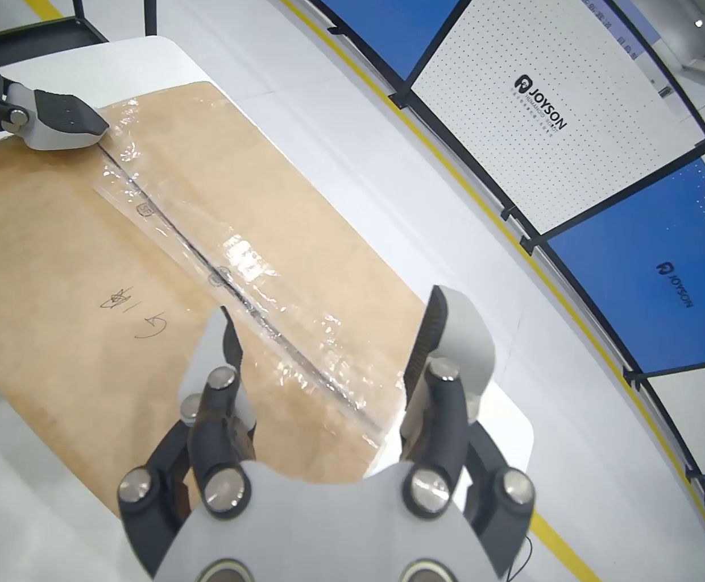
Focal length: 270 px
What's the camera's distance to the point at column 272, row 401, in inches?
6.6 inches
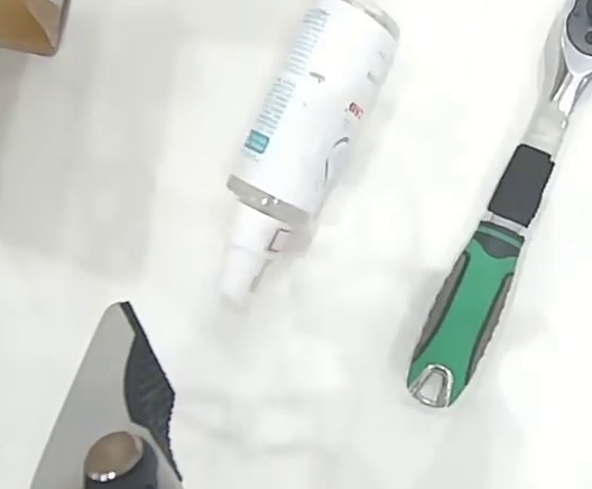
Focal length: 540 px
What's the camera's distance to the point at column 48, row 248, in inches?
11.7 inches
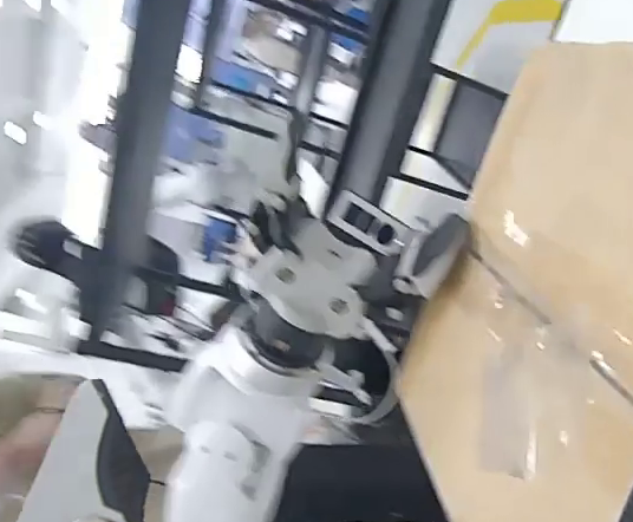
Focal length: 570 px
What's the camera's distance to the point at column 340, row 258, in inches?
14.8 inches
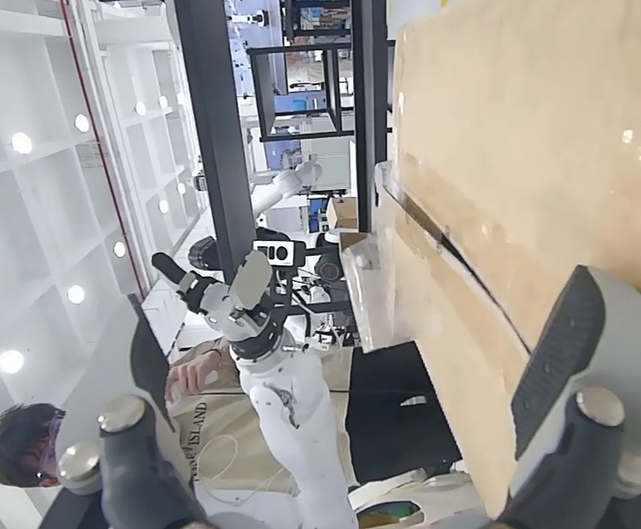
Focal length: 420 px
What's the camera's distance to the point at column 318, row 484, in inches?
24.1 inches
